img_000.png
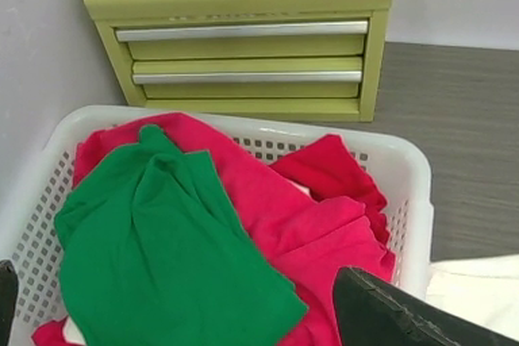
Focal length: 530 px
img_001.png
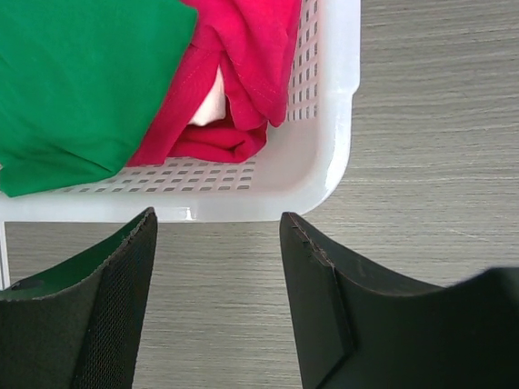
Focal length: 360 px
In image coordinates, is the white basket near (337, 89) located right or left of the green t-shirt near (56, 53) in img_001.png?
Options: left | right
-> right
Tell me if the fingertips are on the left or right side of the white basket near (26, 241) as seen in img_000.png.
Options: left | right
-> right
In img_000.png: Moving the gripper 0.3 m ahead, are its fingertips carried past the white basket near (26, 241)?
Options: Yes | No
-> Yes
